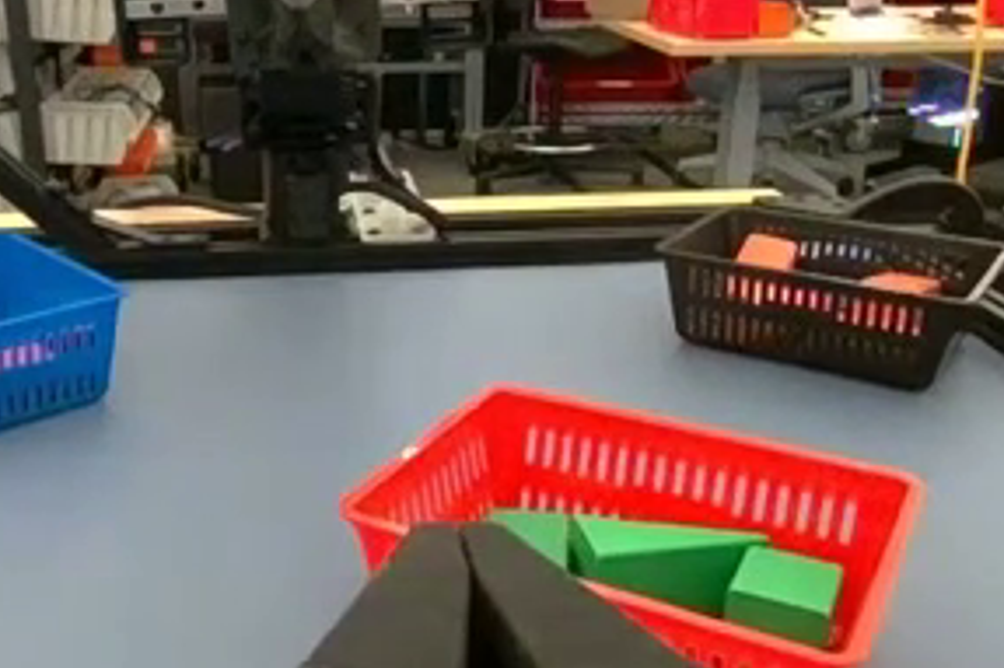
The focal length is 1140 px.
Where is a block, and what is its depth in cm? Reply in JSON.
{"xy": [785, 582], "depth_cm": 34.4}
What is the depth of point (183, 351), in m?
0.615
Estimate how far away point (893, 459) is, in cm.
48.3
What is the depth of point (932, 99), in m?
3.808
